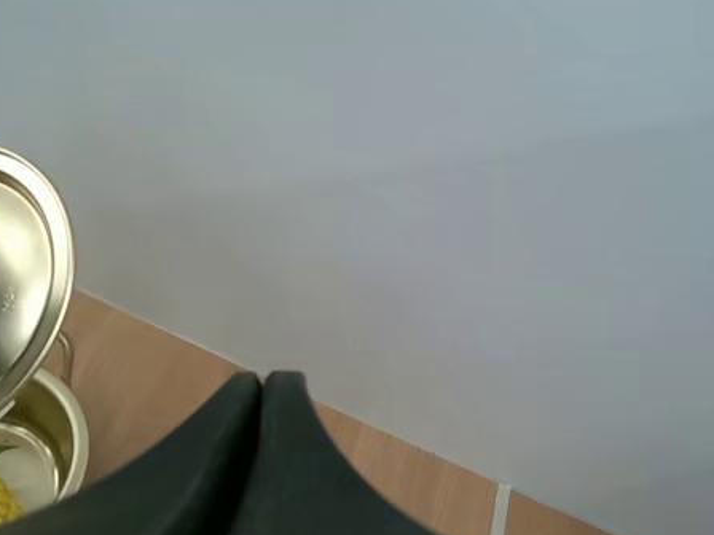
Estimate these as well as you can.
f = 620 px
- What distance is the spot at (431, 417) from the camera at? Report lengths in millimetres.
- Around 557 millimetres
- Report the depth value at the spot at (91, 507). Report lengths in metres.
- Around 0.064 metres
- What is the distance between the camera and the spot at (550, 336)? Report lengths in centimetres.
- Around 45.1 centimetres
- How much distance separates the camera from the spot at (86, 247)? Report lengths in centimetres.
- Around 55.0 centimetres
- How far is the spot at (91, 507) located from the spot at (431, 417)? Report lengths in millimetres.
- Around 514 millimetres
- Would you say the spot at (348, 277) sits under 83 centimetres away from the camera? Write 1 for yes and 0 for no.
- 1
